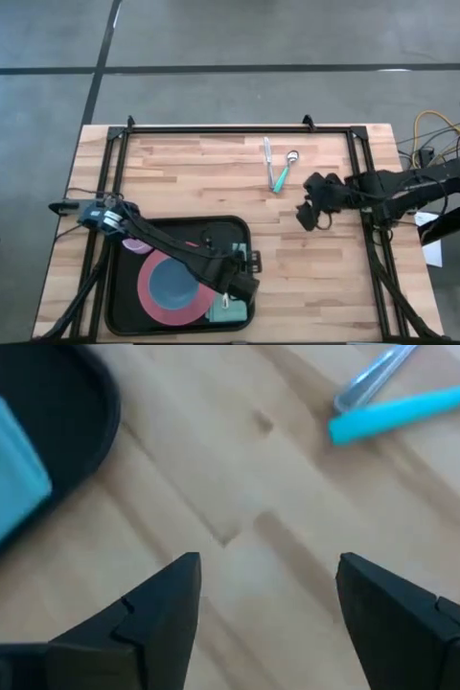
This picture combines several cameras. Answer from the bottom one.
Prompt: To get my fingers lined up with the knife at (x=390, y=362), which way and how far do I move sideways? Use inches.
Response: My estimate is 3.9 in to the right.

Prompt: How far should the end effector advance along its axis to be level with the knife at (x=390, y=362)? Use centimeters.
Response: 19.5 cm from the fingertips.

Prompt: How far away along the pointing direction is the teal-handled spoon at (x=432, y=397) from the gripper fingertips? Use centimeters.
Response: Close to 16.5 cm.

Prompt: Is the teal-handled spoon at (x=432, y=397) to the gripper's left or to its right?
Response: Looks like right.

